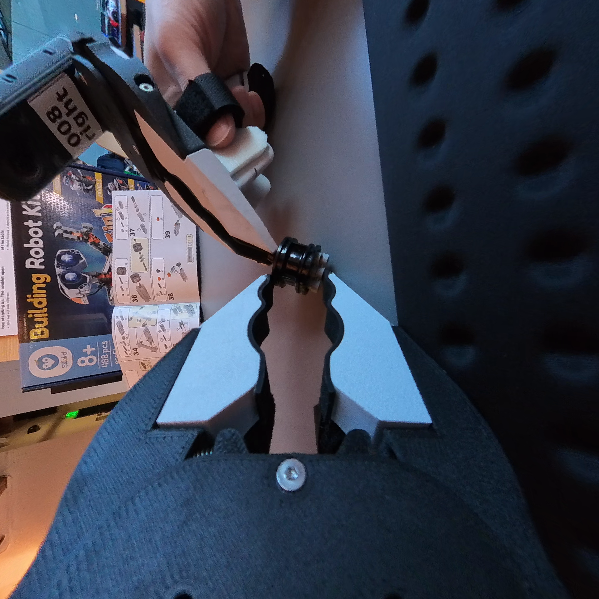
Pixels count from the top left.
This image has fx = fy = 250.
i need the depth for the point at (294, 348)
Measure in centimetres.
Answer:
Looks like 19.1 centimetres.
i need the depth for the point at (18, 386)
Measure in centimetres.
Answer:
Looks like 316.7 centimetres.
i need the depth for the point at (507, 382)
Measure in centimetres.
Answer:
Looks like 6.7 centimetres.
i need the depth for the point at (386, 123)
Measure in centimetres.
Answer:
Looks like 9.6 centimetres.
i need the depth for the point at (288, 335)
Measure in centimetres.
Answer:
Looks like 19.8 centimetres.
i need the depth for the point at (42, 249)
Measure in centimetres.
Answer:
Looks like 34.8 centimetres.
